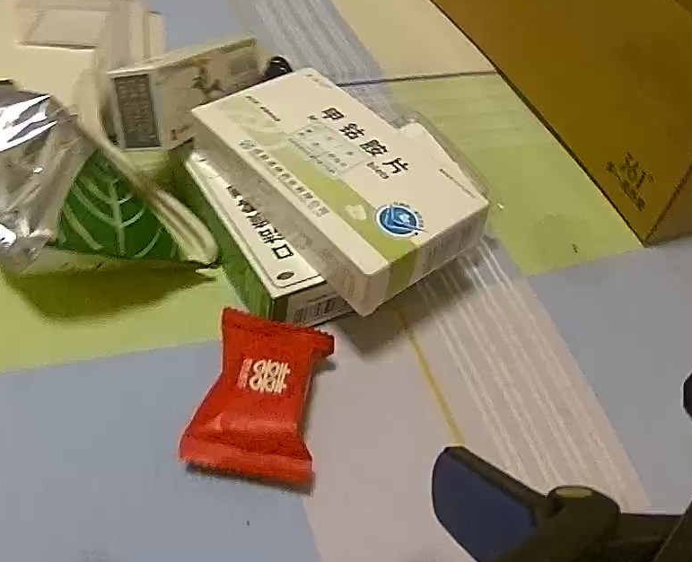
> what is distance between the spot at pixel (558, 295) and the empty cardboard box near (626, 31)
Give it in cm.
15.2 cm
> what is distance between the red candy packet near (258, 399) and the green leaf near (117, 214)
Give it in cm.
10.3 cm
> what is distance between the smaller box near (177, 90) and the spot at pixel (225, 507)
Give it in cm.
18.1 cm
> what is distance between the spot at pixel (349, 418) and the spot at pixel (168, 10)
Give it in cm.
33.2 cm
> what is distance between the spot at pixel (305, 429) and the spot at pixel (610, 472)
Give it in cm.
13.5 cm
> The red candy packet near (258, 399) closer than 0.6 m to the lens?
yes
